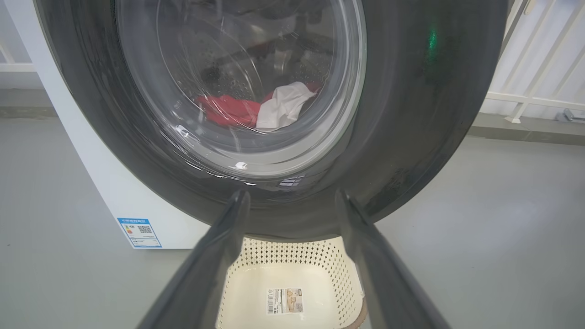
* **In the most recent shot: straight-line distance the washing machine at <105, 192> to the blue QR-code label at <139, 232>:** 12.7 centimeters
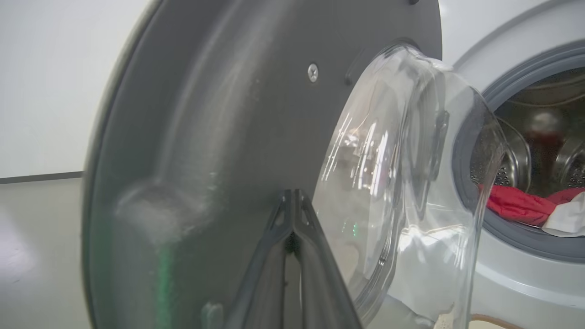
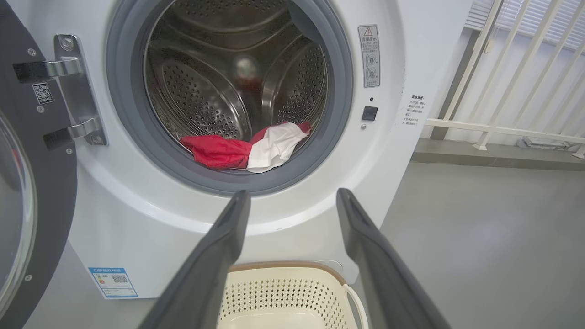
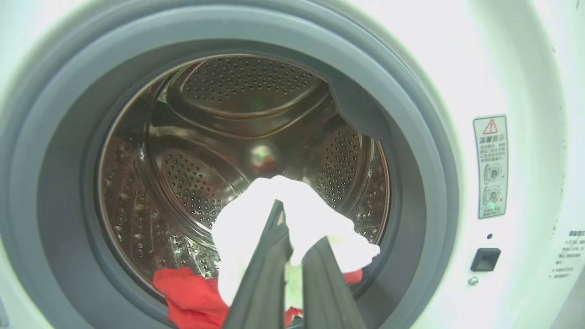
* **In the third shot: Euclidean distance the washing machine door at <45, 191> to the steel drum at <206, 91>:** 46.7 centimeters
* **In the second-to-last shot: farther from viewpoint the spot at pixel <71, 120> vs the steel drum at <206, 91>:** The steel drum at <206, 91>
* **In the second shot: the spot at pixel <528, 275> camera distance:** 38.3 centimeters
